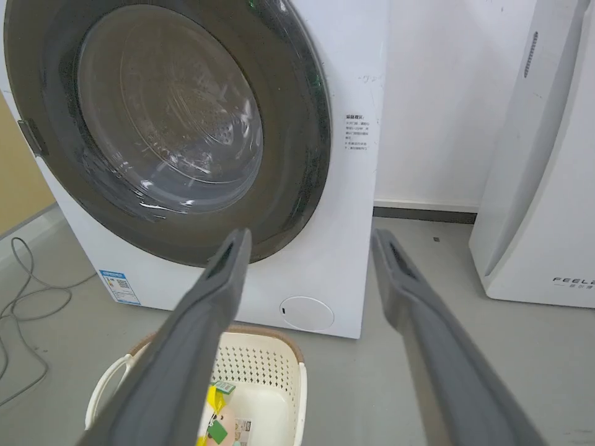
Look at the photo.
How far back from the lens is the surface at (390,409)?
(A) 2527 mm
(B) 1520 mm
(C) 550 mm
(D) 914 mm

(C)

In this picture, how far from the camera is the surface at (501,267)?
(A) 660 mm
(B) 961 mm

(A)

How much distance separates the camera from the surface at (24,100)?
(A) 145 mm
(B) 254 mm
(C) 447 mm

(C)

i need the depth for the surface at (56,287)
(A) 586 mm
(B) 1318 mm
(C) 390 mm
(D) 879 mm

(D)

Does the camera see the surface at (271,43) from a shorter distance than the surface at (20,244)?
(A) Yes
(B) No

(A)

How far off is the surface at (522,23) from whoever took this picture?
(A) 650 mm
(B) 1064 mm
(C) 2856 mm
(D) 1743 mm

(A)

